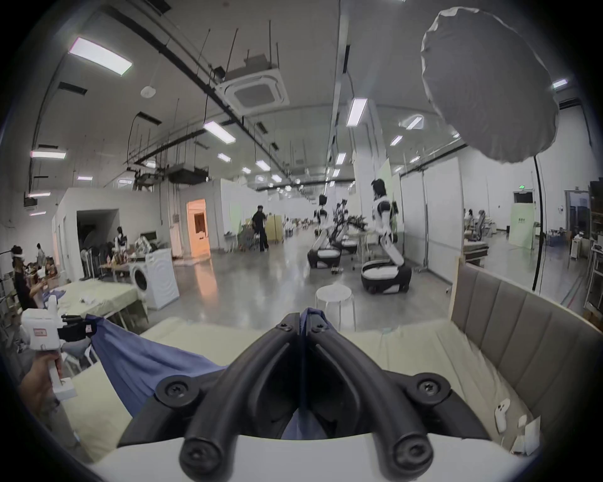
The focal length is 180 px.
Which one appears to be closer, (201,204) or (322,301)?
(322,301)

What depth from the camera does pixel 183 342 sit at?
814 mm

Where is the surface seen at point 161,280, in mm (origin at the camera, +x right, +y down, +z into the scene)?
(-2191, 611, 2200)

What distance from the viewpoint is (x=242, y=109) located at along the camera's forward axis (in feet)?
8.800

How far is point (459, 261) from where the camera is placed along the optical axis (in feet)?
2.458

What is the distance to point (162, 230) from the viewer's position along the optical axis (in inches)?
250.18

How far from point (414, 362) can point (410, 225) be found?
3.534 meters

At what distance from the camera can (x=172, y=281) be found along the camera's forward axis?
8.062ft

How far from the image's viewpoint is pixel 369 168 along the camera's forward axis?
5.506m

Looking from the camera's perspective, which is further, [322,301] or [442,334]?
[322,301]

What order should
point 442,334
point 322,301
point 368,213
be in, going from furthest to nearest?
point 368,213 > point 322,301 > point 442,334

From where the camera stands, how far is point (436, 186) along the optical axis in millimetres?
2247

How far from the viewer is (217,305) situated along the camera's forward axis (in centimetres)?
237.9

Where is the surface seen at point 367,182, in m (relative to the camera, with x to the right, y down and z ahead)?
(2.238, -1.983, 5.590)

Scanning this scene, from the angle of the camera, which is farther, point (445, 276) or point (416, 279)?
point (416, 279)

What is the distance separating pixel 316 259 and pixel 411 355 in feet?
10.675

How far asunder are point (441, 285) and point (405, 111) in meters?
6.934

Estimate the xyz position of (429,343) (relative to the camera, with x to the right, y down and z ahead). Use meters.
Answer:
(0.642, 0.514, 0.649)

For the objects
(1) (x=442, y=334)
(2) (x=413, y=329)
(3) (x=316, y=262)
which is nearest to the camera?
(1) (x=442, y=334)

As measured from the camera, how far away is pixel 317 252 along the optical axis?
3904mm

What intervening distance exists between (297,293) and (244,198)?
7125 millimetres

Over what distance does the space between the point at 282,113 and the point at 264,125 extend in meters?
1.185

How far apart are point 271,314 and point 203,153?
9.032 metres
